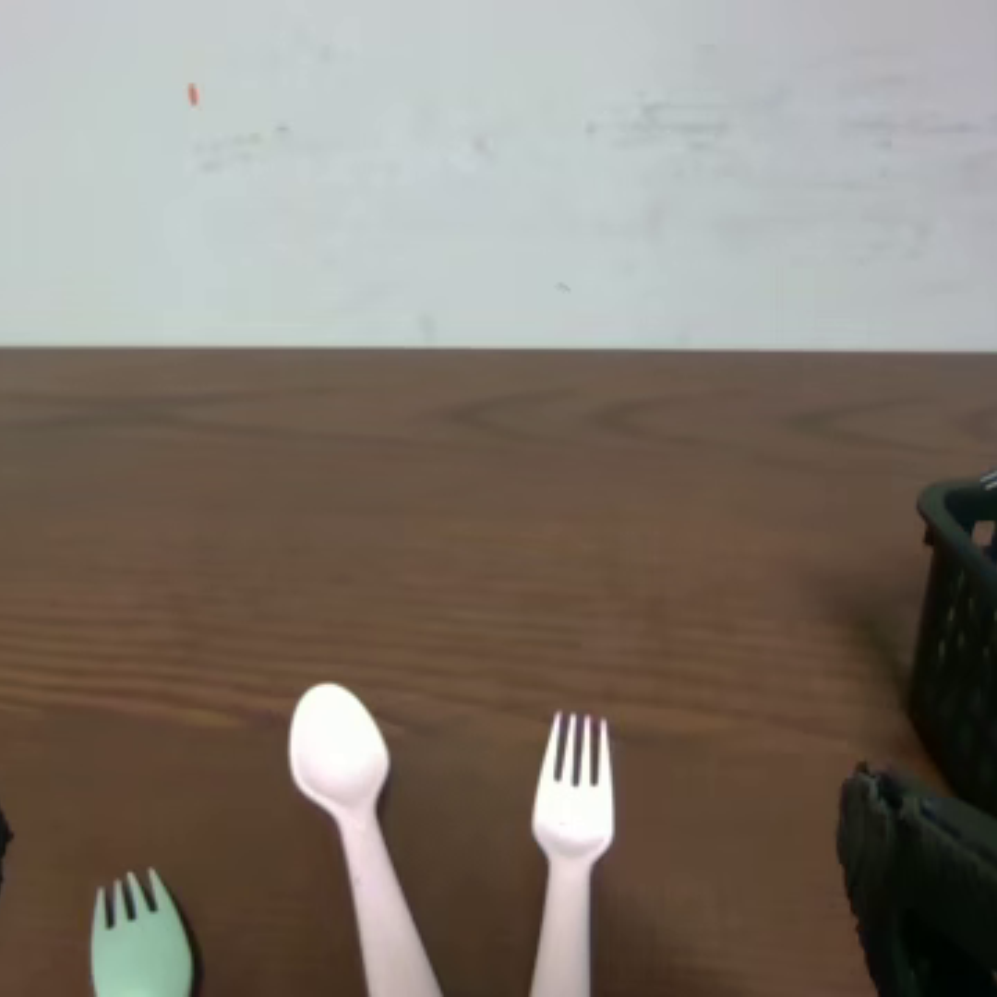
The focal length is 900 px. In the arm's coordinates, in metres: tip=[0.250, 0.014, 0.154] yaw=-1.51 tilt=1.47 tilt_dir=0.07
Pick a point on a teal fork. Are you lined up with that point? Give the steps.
Teal fork: pixel (142, 940)
Where the gripper would land if lowered vertically: below the image
Gap right in the image ≈ -0.079 m
Gap up in the image ≈ 0.085 m
Image right, in the arm's axes = (cos(yaw), sin(yaw)) = (cos(-1.51), sin(-1.51)) = (0.061, -0.998)
Image up, in the arm's axes = (-sin(yaw), cos(yaw)) = (0.998, 0.061)
Move = gap right × image right + gap up × image up = -0.079 × (0.061, -0.998) + 0.085 × (0.998, 0.061) = (0.080, 0.084) m
New position = tip + move = (0.250, 0.014) + (0.080, 0.084) = (0.330, 0.098) m
Distance to move = √(0.080² + 0.084²) = 0.116 m
Lined up (within 0.02 m)? 0.116 ≥ 0.02, so no
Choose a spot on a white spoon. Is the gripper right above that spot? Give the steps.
White spoon: pixel (339, 760)
Where the gripper would land if lowered vertically: below the image
Gap right in the image ≈ -0.029 m
Gap up in the image ≈ 0.151 m
Image right, in the arm's axes = (cos(yaw), sin(yaw)) = (cos(-1.51), sin(-1.51)) = (0.061, -0.998)
Image up, in the arm's axes = (-sin(yaw), cos(yaw)) = (0.998, 0.061)
Move = gap right × image right + gap up × image up = -0.029 × (0.061, -0.998) + 0.151 × (0.998, 0.061) = (0.149, 0.038) m
New position = tip + move = (0.250, 0.014) + (0.149, 0.038) = (0.399, 0.052) m
Distance to move = √(0.149² + 0.038²) = 0.154 m
Lined up (within 0.02 m)? 0.154 ≥ 0.02, so no
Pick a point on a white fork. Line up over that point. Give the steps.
White fork: pixel (574, 801)
Where the gripper would land if lowered vertically: below the image
Gap right in the image ≈ 0.049 m
Gap up in the image ≈ 0.135 m
Image right, in the arm's axes = (cos(yaw), sin(yaw)) = (cos(-1.51), sin(-1.51)) = (0.061, -0.998)
Image up, in the arm's axes = (-sin(yaw), cos(yaw)) = (0.998, 0.061)
Move = gap right × image right + gap up × image up = 0.049 × (0.061, -0.998) + 0.135 × (0.998, 0.061) = (0.138, -0.041) m
New position = tip + move = (0.250, 0.014) + (0.138, -0.041) = (0.388, -0.027) m
Distance to move = √(0.138² + (-0.041)²) = 0.144 m
Lined up to begin with (within 0.02 m)? 0.144 ≥ 0.02, so no
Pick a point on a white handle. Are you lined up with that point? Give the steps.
White handle: pixel (566, 882)
Where the gripper would land if lowered vertically: below the image
Gap right in the image ≈ 0.042 m
Gap up in the image ≈ 0.105 m
Image right, in the arm's axes = (cos(yaw), sin(yaw)) = (cos(-1.51), sin(-1.51)) = (0.061, -0.998)
Image up, in the arm's axes = (-sin(yaw), cos(yaw)) = (0.998, 0.061)
Move = gap right × image right + gap up × image up = 0.042 × (0.061, -0.998) + 0.105 × (0.998, 0.061) = (0.107, -0.036) m
New position = tip + move = (0.250, 0.014) + (0.107, -0.036) = (0.357, -0.022) m
Distance to move = √(0.107² + (-0.036)²) = 0.113 m
Lined up (within 0.02 m)? 0.113 ≥ 0.02, so no
